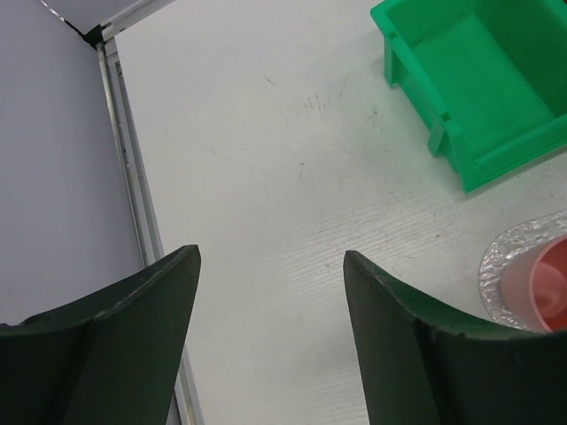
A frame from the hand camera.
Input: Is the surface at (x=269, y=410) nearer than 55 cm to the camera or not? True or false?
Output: True.
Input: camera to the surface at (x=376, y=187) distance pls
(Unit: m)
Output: Approximately 0.358 m.
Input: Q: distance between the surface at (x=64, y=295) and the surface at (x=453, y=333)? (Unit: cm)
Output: Approximately 38.7 cm.
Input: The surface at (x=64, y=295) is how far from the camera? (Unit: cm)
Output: Approximately 34.9 cm.
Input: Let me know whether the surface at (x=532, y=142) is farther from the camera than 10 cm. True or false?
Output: True.
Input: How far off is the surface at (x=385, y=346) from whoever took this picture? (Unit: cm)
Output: Approximately 8.9 cm.
